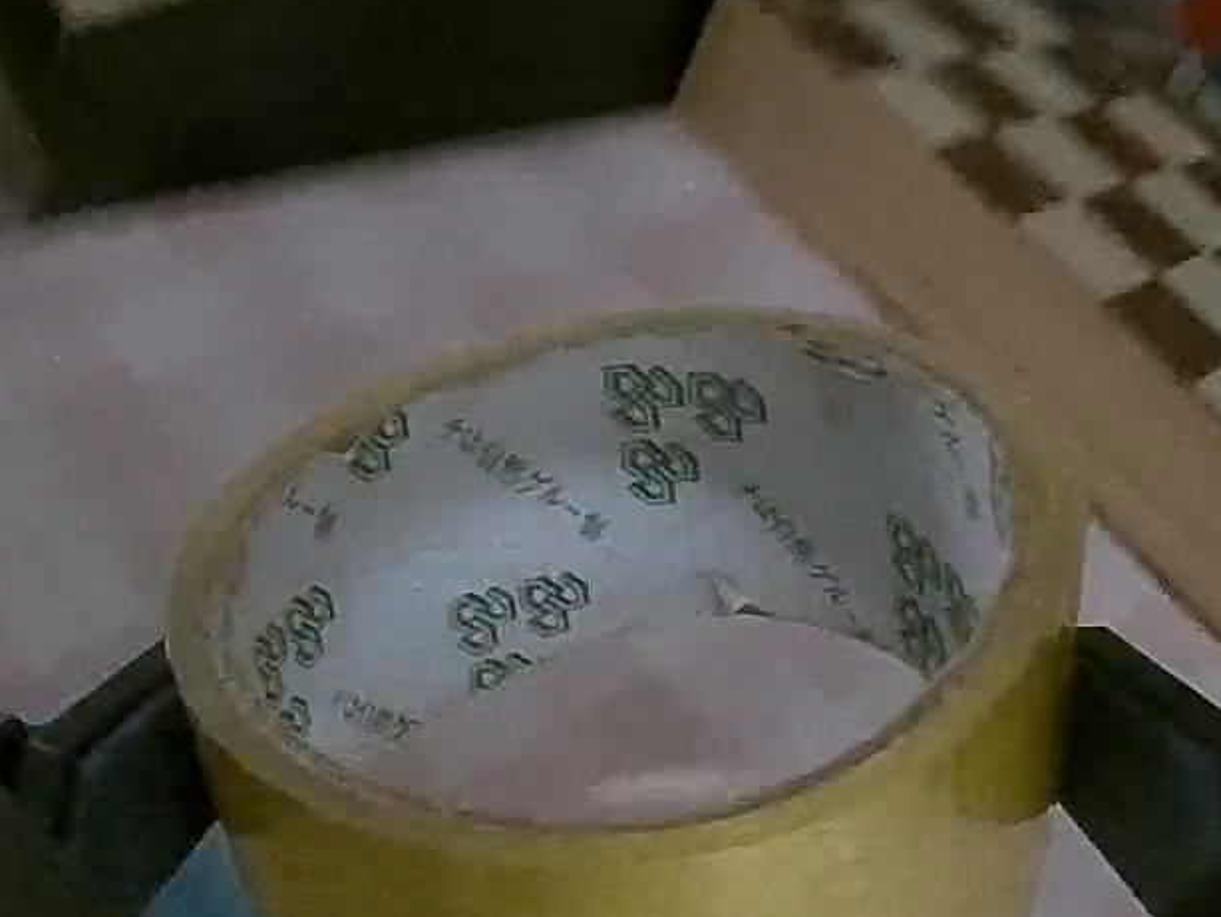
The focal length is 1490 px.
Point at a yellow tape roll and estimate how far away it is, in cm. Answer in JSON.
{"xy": [523, 502], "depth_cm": 15.3}
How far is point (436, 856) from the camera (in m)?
0.088
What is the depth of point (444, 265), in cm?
35.6
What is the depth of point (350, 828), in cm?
9.0
